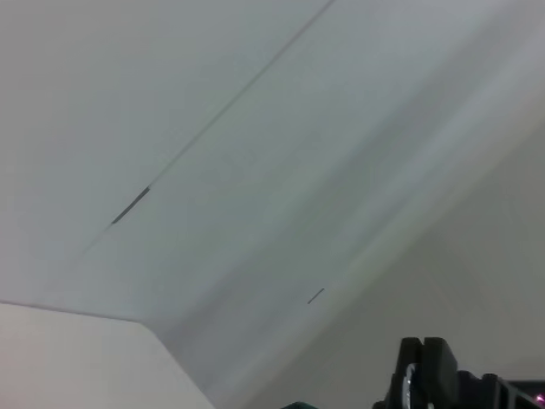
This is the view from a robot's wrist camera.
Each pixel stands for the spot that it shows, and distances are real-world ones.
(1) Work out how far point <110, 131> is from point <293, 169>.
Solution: 0.316 m
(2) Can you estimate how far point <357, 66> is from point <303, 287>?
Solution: 0.583 m
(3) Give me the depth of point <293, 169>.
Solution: 0.797 m
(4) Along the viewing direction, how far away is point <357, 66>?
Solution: 0.716 m
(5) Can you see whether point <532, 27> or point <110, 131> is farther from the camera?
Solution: point <532, 27>
